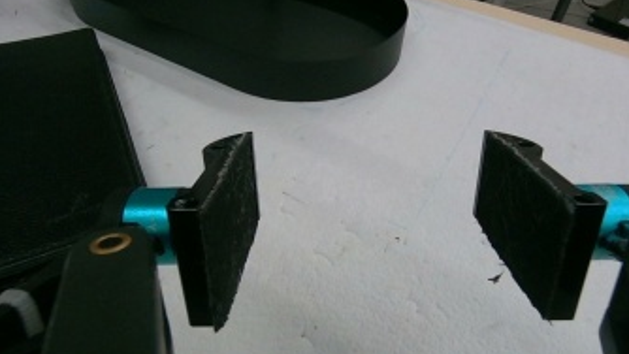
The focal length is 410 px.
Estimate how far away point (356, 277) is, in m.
0.180
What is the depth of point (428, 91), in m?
0.278
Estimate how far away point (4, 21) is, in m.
0.319
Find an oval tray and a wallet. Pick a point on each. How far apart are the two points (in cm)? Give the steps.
Oval tray: at (283, 27), depth ≈ 32.9 cm
Wallet: at (36, 153), depth ≈ 19.6 cm
Offset across the image ≈ 15.1 cm
Depth offset = 32.9 - 19.6 = 13.3 cm
Distance = √(offset across the image² + depth offset²) = √(15.1² + 13.3²) = 20.1 cm
